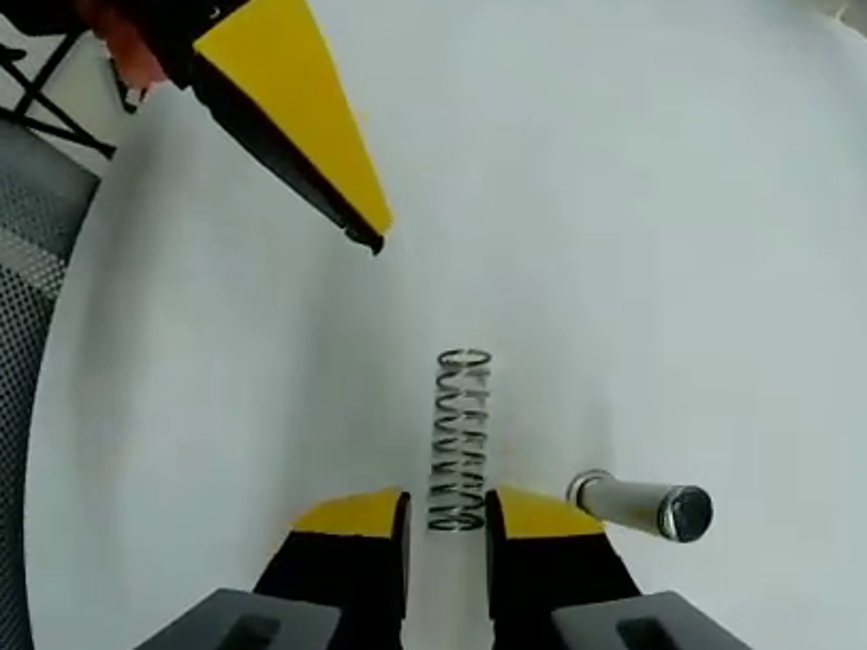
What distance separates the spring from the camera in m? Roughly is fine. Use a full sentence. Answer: Relative to the camera, the spring sits at a depth of 0.14 m.
